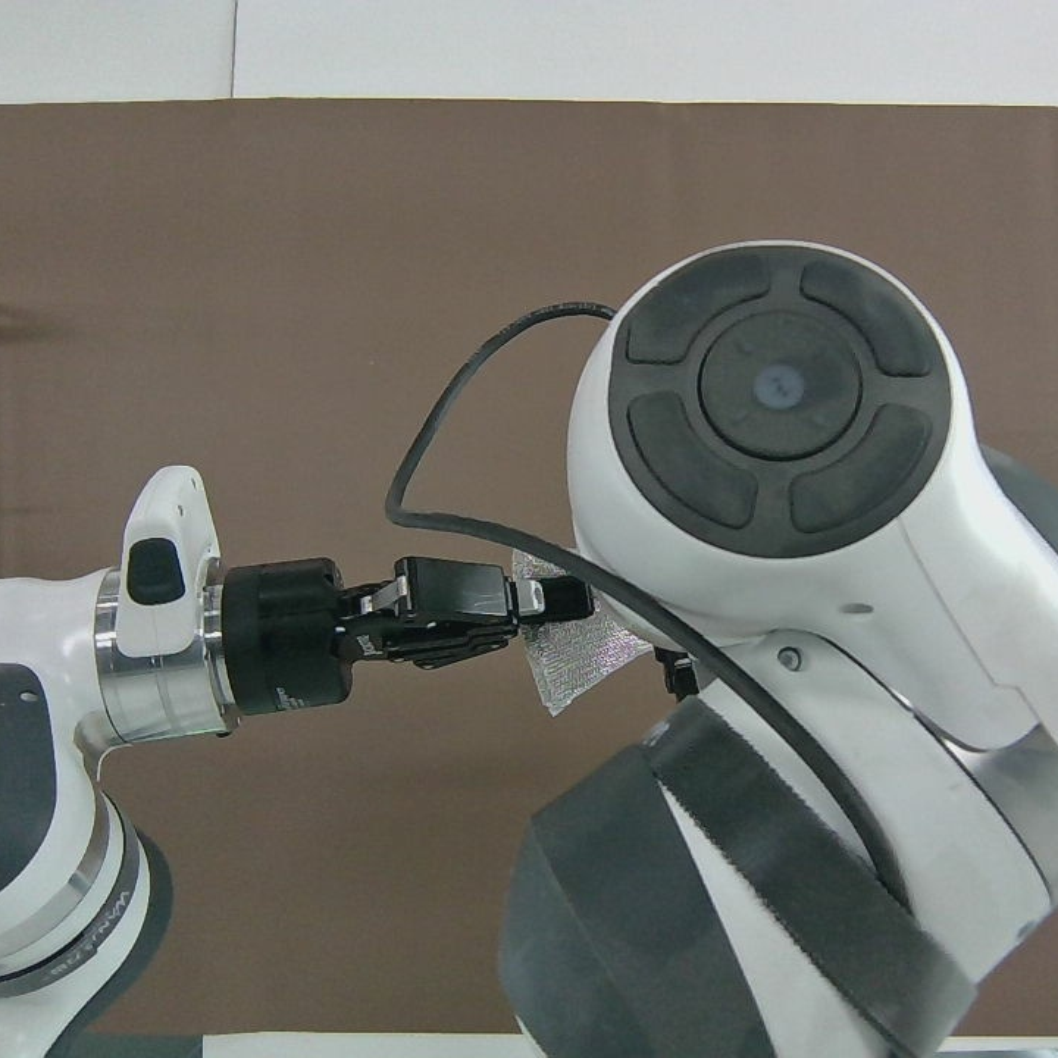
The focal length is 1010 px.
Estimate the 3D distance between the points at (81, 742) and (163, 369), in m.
0.51
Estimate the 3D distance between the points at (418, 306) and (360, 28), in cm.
26.7
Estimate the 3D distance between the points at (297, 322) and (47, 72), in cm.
33.5
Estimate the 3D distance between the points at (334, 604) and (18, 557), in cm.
53.0
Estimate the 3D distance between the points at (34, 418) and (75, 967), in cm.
58.1
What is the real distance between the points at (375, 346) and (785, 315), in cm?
73.7
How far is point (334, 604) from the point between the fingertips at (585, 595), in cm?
12.8
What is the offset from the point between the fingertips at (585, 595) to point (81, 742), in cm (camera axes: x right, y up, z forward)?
-22.3, -6.1, -8.0
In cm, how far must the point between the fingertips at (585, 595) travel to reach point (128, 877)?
25.4
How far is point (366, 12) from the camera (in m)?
0.92
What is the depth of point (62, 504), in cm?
85.4
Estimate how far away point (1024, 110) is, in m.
0.90
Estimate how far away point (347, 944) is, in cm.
81.7
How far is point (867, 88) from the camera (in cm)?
90.4
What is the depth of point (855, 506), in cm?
19.0
